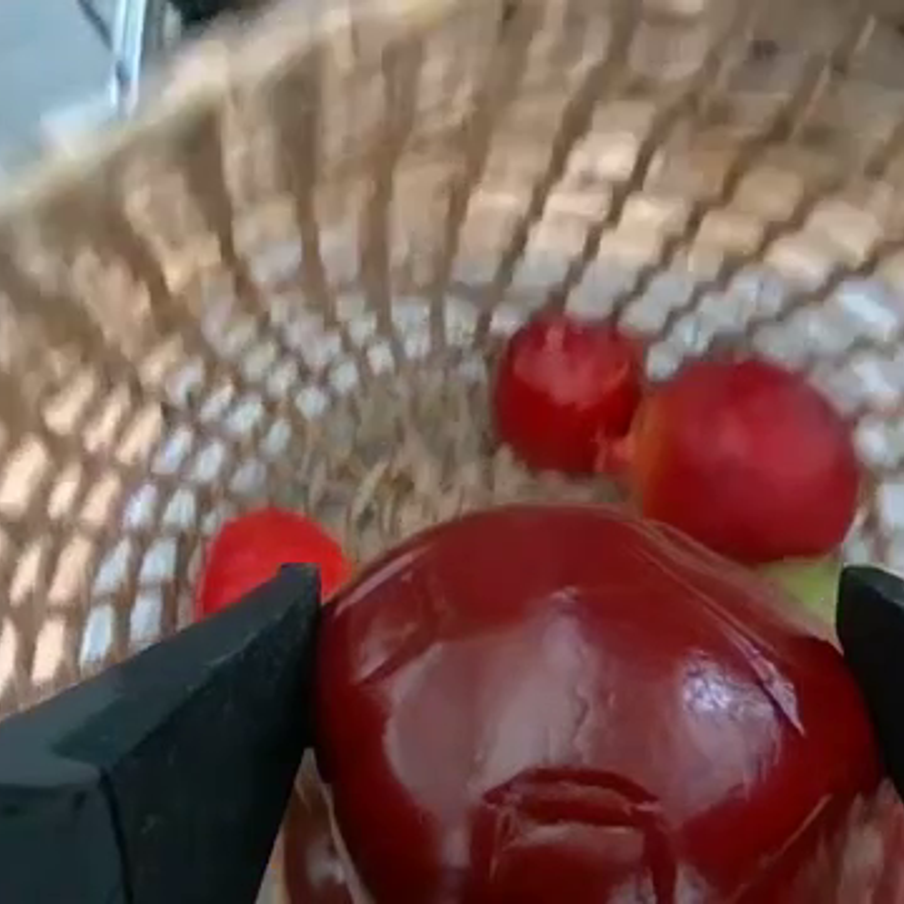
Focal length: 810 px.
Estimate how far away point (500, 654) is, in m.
0.084
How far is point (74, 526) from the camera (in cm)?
25.1
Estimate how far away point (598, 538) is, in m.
0.097
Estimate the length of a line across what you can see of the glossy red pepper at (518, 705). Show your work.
Physical size ≈ 6.2 cm
Edges: (317, 705), (862, 705)
Apparent size = 862 − 317 = 545 px
